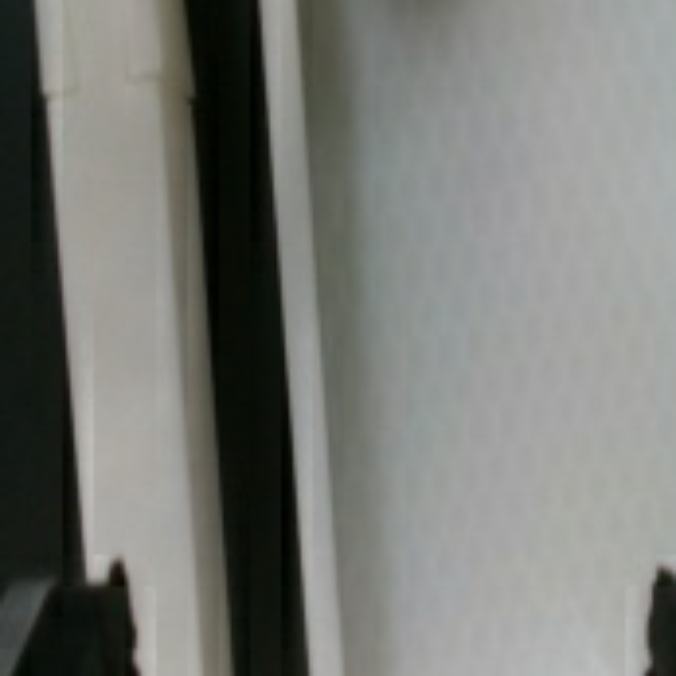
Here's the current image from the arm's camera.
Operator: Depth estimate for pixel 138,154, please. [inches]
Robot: 4.5 inches
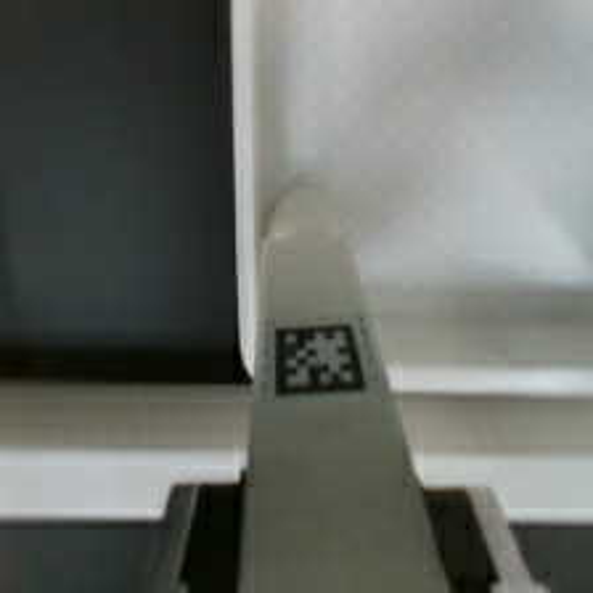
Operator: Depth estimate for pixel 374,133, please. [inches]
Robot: 6.7 inches
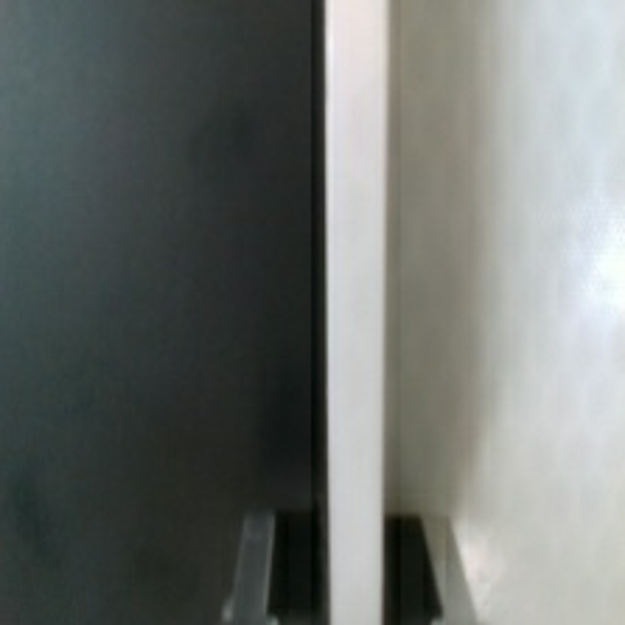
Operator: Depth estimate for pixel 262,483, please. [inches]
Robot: 3.7 inches
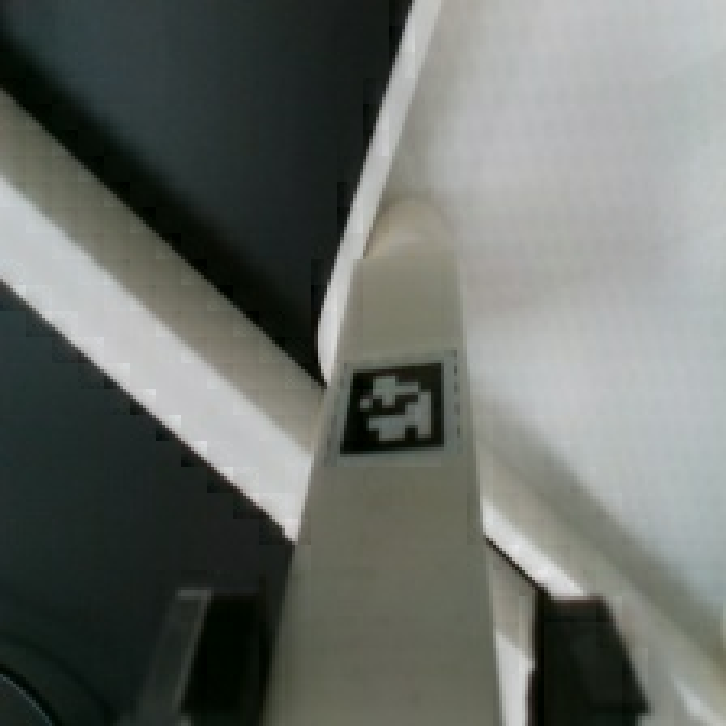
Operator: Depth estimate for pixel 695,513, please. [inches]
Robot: 7.7 inches
